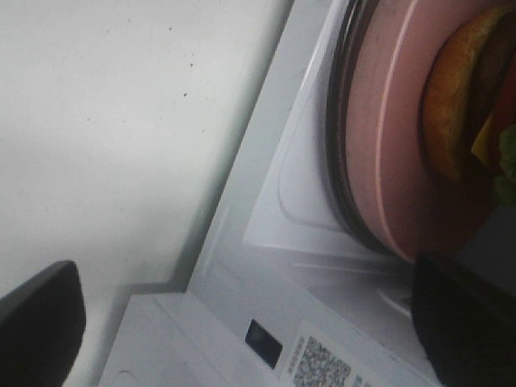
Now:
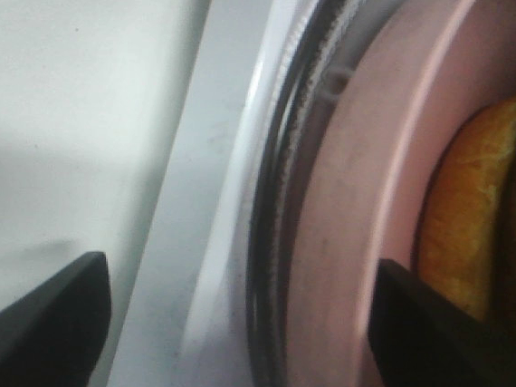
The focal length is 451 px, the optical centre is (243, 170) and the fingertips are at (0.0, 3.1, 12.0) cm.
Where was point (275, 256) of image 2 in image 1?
[346, 64]
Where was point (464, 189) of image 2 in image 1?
[456, 53]
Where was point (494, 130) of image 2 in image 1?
[480, 21]
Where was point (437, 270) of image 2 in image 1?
[433, 102]
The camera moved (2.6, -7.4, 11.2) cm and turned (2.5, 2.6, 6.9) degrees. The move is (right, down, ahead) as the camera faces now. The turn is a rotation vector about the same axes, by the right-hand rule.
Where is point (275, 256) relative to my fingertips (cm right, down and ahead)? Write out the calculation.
Same point in image 1: (346, 64)
Lens distortion: small
Without the rotation = (346, 64) rotated by (-2.5, -2.6, -6.9) degrees = (312, 75)
Shift in y = 75 - 256 = -181 px
Pixels from centre = 75 - 170 = -95 px
Depth = (focal length · move down - pixels from centre · move ahead) / shift = (451 · (-7.4) - (-95) · 11.2) / (-181) = (-3337.4 - (-1064)) / (-181) = -2273.4 / (-181) = 12.6 cm
Right of the camera = (x - centre x) · depth / focal length = (275 - 243) · 12.6 / 451 = 0.9 cm
Down from the camera = (y - centre y) · depth / focal length = (256 - 170) · 12.6 / 451 = 2.4 cm
From the fingertips = (right, down, depth) - fingertips = (0.9, 2.4, 12.6) - (0.0, 3.1, 12.0) = (0.9, -0.7, 0.6) cm
Between the fingers? maybe
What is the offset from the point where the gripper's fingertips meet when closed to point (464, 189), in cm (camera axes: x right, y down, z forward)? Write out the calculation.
Same point in image 1: (456, 53)
Lens distortion: small
Without the rotation = (456, 53) rotated by (-2.5, -2.6, -6.9) degrees = (415, 53)
Shift in y = 53 - 189 = -136 px
Pixels from centre = 53 - 170 = -117 px
Depth = (focal length · move down - pixels from centre · move ahead) / shift = (451 · (-7.4) - (-117) · 11.2) / (-136) = (-3337.4 - (-1310.4)) / (-136) = -2027 / (-136) = 14.9 cm
Right of the camera = (x - centre x) · depth / focal length = (464 - 243) · 14.9 / 451 = 7.3 cm
Down from the camera = (y - centre y) · depth / focal length = (189 - 170) · 14.9 / 451 = 0.6 cm
From the fingertips = (right, down, depth) - fingertips = (7.3, 0.6, 14.9) - (0.0, 3.1, 12.0) = (7.3, -2.5, 2.9) cm
Between the fingers? no
